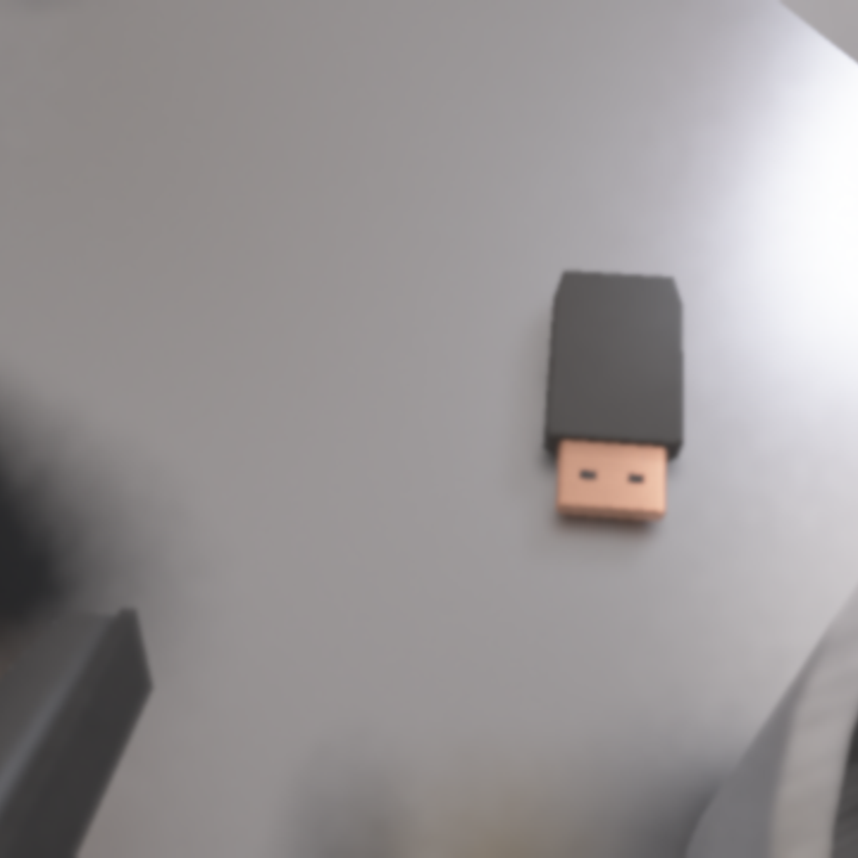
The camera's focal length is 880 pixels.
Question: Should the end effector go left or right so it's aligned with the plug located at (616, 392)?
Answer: right

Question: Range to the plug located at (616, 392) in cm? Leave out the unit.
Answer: 15.1

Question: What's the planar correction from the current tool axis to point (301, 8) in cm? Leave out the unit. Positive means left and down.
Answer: (5.3, -4.5)

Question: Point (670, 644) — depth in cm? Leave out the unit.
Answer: 13.9

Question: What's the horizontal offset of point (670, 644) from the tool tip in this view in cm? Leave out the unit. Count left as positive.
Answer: -2.1

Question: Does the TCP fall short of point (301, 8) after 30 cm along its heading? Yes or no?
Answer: no

